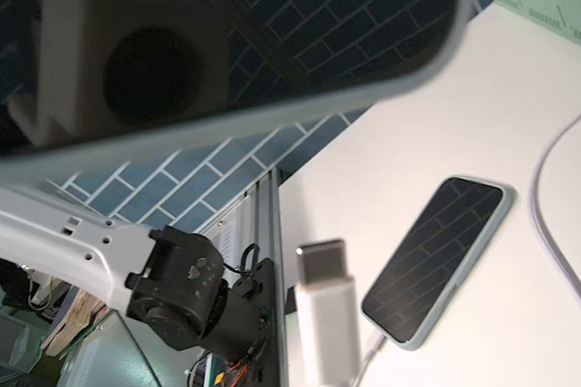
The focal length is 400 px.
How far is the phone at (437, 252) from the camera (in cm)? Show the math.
Actual size ≈ 14.8 cm
Edges: (384, 332), (485, 182)
Size in the image = √((485 - 384)² + (332 - 182)²) = 181 px
Depth = focal length × actual size / size in the image = 400 × 14.8 / 181 = 32.7 cm
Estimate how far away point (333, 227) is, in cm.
47.0
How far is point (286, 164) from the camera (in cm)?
67.0
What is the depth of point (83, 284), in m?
0.339
